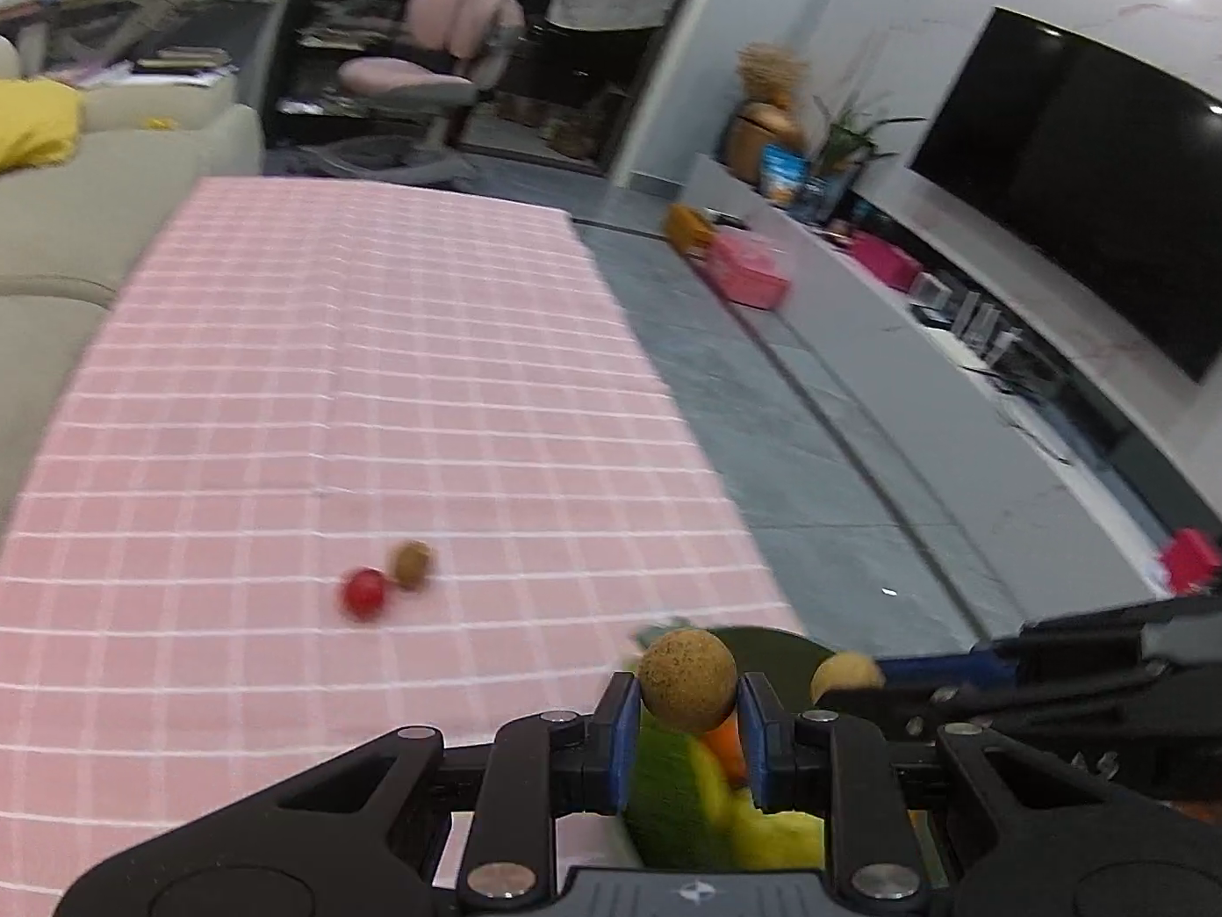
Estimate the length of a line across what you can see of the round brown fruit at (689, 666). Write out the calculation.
True span: about 2.4 cm
Opposite edges: (676, 729), (697, 628)
Span in the image = sqrt((697 - 676)^2 + (729 - 628)^2) = 103 px
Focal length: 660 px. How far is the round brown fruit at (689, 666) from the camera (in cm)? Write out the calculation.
Distance from the camera = focal length * true span / span in the image = 660 * 2.4 / 103 = 15.4 cm
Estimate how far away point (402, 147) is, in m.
1.914
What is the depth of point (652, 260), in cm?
211.1
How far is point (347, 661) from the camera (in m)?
0.328
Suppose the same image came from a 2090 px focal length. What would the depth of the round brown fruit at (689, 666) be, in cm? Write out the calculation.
Distance from the camera = focal length * true span / span in the image = 2090 * 2.4 / 103 = 48.7 cm
